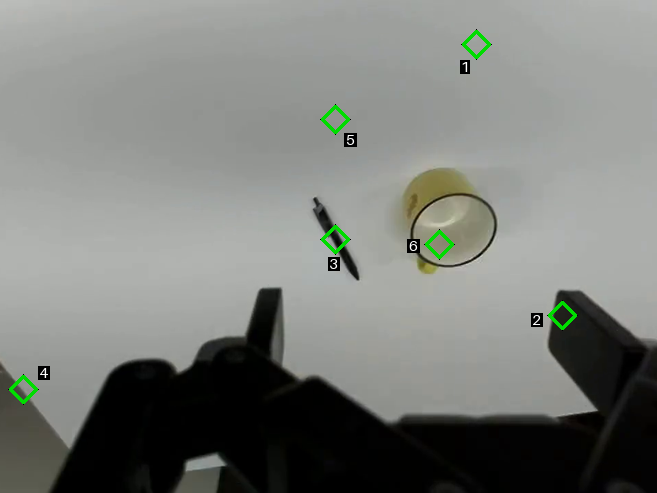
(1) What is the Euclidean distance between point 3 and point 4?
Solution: 57.0 cm
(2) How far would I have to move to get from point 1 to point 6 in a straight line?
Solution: 23.0 cm
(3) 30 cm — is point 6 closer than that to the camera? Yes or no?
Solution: No
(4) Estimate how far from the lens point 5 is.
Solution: 58.6 cm
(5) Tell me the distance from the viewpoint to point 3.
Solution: 66.8 cm
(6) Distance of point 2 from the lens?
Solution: 15.4 cm
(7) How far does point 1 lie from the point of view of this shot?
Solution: 54.7 cm
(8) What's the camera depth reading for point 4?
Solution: 80.6 cm
